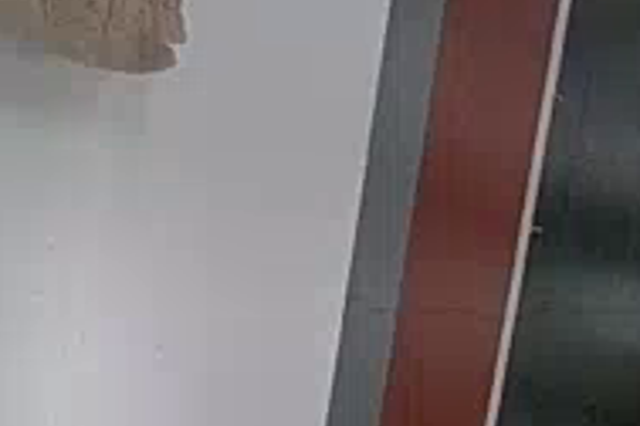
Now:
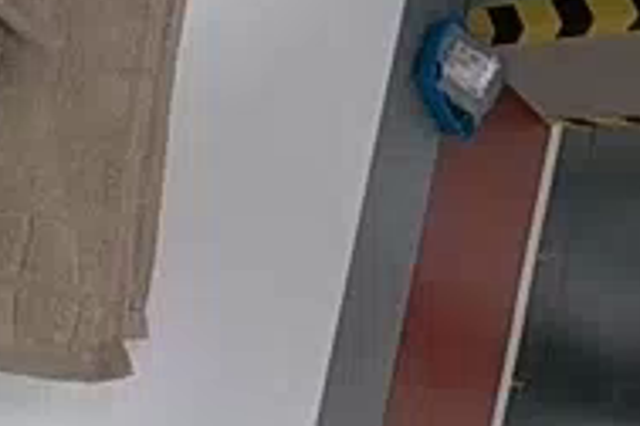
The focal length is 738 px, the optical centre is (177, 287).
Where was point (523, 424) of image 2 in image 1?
[543, 272]
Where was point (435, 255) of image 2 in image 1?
[450, 98]
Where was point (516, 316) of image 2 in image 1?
[534, 160]
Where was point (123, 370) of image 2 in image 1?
[165, 61]
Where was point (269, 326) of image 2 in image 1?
[311, 63]
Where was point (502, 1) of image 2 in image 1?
out of view
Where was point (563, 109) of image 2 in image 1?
out of view
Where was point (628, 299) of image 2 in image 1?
out of view
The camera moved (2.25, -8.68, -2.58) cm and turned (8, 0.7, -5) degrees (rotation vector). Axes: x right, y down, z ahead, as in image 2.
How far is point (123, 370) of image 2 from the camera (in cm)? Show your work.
In image 1: (165, 61)
Lens distortion: small
With the camera's turn undone = (165, 61) rotated by (-8, -0.7, 5) degrees = (171, 169)
Shift in y = 169 - 370 = -201 px
Pixels from centre = 169 - 287 = -118 px
Depth = (focal length * move down - pixels from centre * move ahead) / shift = (738 * (-8.68) - (-118) * (-2.58)) / (-201) = (-6405.84 - 304.44) / (-201) = -6710.28 / (-201) = 33.4 cm
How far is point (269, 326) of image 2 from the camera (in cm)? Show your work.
In image 1: (311, 63)
Lens distortion: small
With the camera's turn undone = (311, 63) rotated by (-8, -0.7, 5) degrees = (312, 183)
Shift in y = 183 - 326 = -143 px
Pixels from centre = 183 - 287 = -104 px
Depth = (focal length * move down - pixels from centre * move ahead) / shift = (738 * (-8.68) - (-104) * (-2.58)) / (-143) = (-6405.84 - 268.32) / (-143) = -6674.16 / (-143) = 46.7 cm
